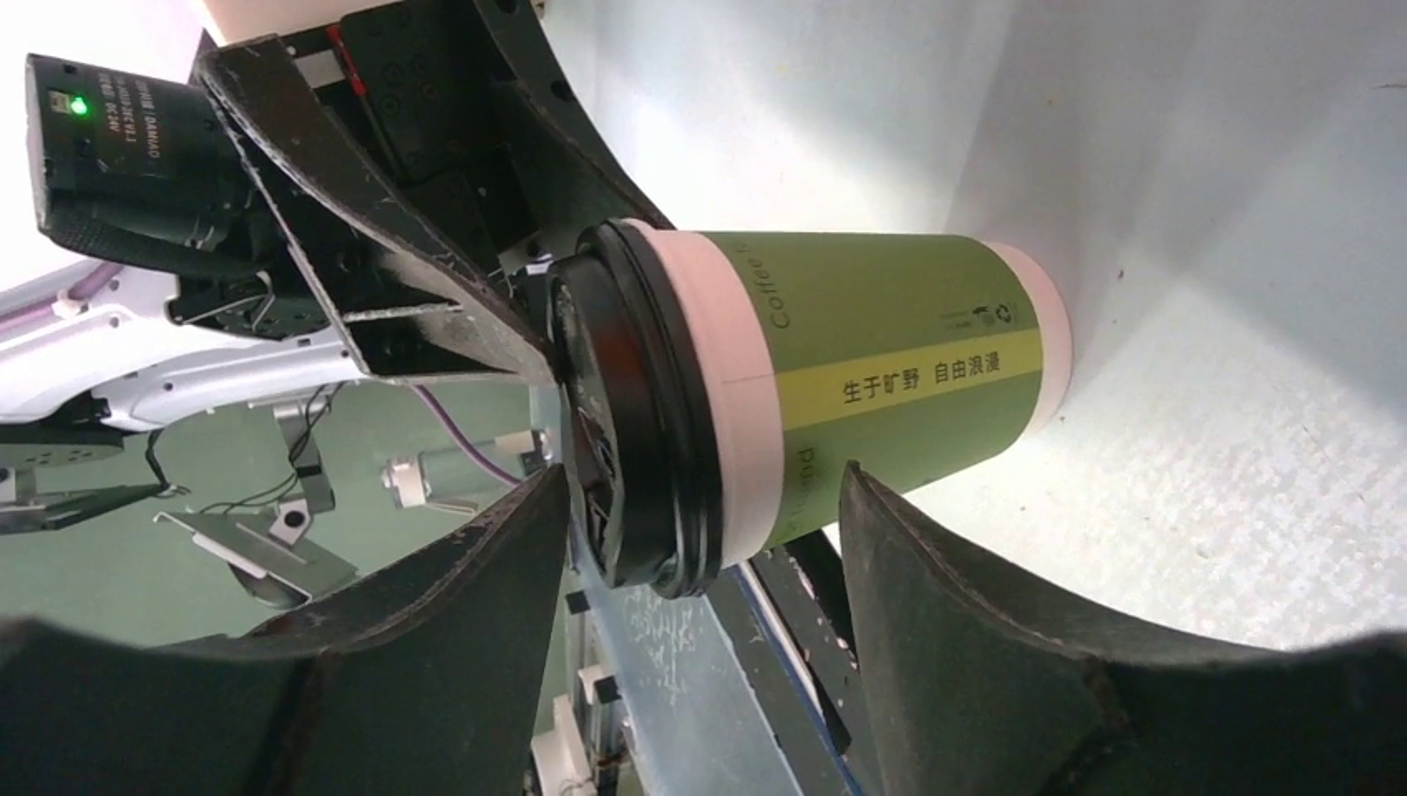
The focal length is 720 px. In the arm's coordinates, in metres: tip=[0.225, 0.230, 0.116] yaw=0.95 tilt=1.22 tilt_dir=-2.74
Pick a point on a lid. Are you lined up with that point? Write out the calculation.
Lid: at (639, 431)
Where the gripper would land if lowered vertically: (701, 479)
Error right in the picture ~ 0.000 m
Error up in the picture ~ 0.014 m
Picture right, in the arm's axes = (cos(yaw), sin(yaw)) = (cos(0.95), sin(0.95)) = (0.582, 0.813)
Picture up, in the arm's axes = (-sin(yaw), cos(yaw)) = (-0.813, 0.582)
Move = error right * picture right + error up * picture up = 0.000 * (0.582, 0.813) + 0.014 * (-0.813, 0.582) = (-0.011, 0.008) m
Target = tip + move = (0.225, 0.230) + (-0.011, 0.008) = (0.214, 0.238) m
Distance to move = sqrt((-0.011)**2 + 0.008**2) = 0.014 m
Lined up (within 0.02 m)? 0.014 < 0.02, so yes
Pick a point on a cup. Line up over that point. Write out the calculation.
Cup: at (880, 390)
Where the gripper would land if lowered vertically: (701, 479)
Error right in the picture ~ 0.004 m
Error up in the picture ~ 0.015 m
Picture right, in the arm's axes = (cos(yaw), sin(yaw)) = (cos(0.95), sin(0.95)) = (0.582, 0.813)
Picture up, in the arm's axes = (-sin(yaw), cos(yaw)) = (-0.813, 0.582)
Move = error right * picture right + error up * picture up = 0.004 * (0.582, 0.813) + 0.015 * (-0.813, 0.582) = (-0.010, 0.012) m
Target = tip + move = (0.225, 0.230) + (-0.010, 0.012) = (0.215, 0.242) m
Distance to move = sqrt((-0.010)**2 + 0.012**2) = 0.016 m
Lined up already (within 0.02 m)? 0.016 < 0.02, so yes
